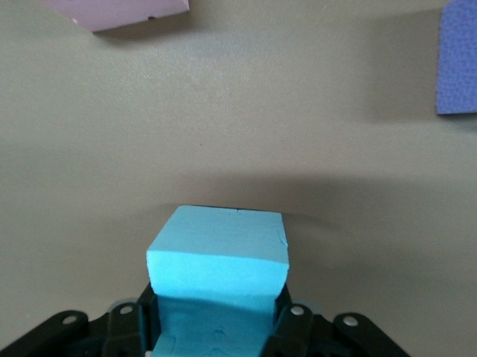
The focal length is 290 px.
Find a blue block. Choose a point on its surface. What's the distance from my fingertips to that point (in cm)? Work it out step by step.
Where the fingertips would meet: pixel (221, 284), depth ≈ 16.4 cm
Blue block: pixel (218, 260), depth ≈ 12.5 cm
Forward = object depth - fingertip depth = 12.5 - 16.4 = -3.9 cm
Right of the fingertips ≈ 0.1 cm
Down from the fingertips ≈ -2.5 cm
Total distance = sqrt(forward^2 + right^2 + down^2) = sqrt((-3.9)^2 + 0.1^2 + (-2.5)^2) = 4.6 cm
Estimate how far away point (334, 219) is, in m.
0.189
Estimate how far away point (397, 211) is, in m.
0.185
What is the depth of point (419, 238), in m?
0.185
